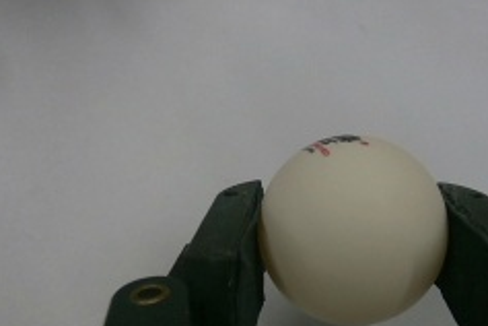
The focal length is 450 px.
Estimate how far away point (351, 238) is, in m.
0.068
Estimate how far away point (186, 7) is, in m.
0.185
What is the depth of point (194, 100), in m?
0.161
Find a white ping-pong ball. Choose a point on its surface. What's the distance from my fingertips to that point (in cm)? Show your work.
Where the fingertips would meet: at (347, 217), depth ≈ 11.2 cm
White ping-pong ball: at (353, 236), depth ≈ 6.8 cm
Ahead = object depth − fingertip depth = 6.8 − 11.2 = -4.4 cm
Right of the fingertips ≈ -0.3 cm
Down from the fingertips ≈ 0.0 cm
Straight-line distance = √(ahead² + right² + down²) = √((-4.4)² + (-0.3)² + 0.0²) = 4.4 cm
